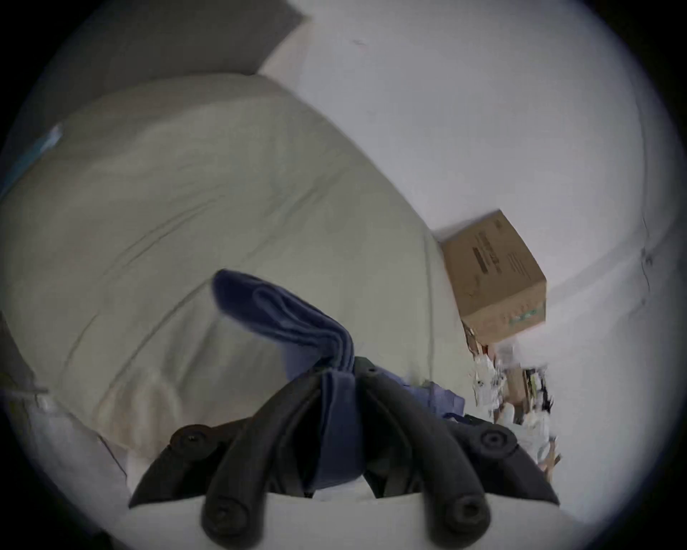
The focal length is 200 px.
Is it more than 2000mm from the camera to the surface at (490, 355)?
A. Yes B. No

B.

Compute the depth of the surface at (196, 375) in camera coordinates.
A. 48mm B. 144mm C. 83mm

B.

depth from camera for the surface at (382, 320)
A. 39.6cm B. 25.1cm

A.

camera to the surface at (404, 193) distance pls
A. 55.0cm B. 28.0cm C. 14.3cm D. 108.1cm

D.

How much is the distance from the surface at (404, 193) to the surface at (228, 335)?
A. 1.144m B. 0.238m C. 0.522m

A.

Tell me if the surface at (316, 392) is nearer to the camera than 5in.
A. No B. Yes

B.

